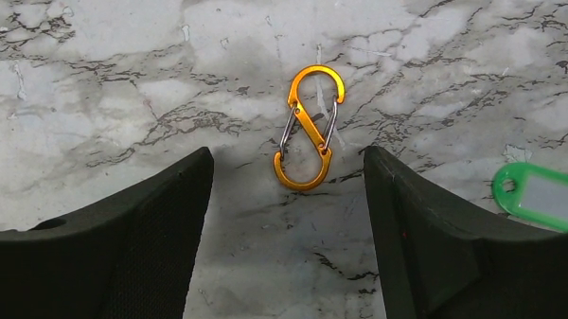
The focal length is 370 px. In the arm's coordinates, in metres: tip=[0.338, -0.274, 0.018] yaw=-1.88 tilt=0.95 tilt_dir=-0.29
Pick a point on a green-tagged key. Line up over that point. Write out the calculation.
Green-tagged key: pixel (562, 203)
Where the gripper would land: (289, 154)
Offset right in the picture ≈ 0.112 m
Offset up in the picture ≈ -0.020 m
Picture right, in the arm's axes = (cos(yaw), sin(yaw)) = (cos(-1.88), sin(-1.88)) = (-0.304, -0.953)
Picture up, in the arm's axes = (-sin(yaw), cos(yaw)) = (0.953, -0.304)
Move = offset right × picture right + offset up × picture up = 0.112 × (-0.304, -0.953) + (-0.020) × (0.953, -0.304) = (-0.053, -0.101) m
New position = tip + move = (0.338, -0.274) + (-0.053, -0.101) = (0.285, -0.375) m
Distance to move = √((-0.053)² + (-0.101)²) = 0.114 m
Lined up already (within 0.02 m)? 0.114 ≥ 0.02, so no
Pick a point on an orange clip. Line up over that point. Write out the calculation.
Orange clip: pixel (320, 141)
Where the gripper would land: (289, 154)
Offset right in the picture ≈ 0.013 m
Offset up in the picture ≈ 0.005 m
Picture right, in the arm's axes = (cos(yaw), sin(yaw)) = (cos(-1.88), sin(-1.88)) = (-0.304, -0.953)
Picture up, in the arm's axes = (-sin(yaw), cos(yaw)) = (0.953, -0.304)
Move = offset right × picture right + offset up × picture up = 0.013 × (-0.304, -0.953) + 0.005 × (0.953, -0.304) = (0.001, -0.014) m
New position = tip + move = (0.338, -0.274) + (0.001, -0.014) = (0.339, -0.288) m
Distance to move = √(0.001² + (-0.014)²) = 0.014 m
Lined up already (within 0.02 m)? 0.014 < 0.02, so yes
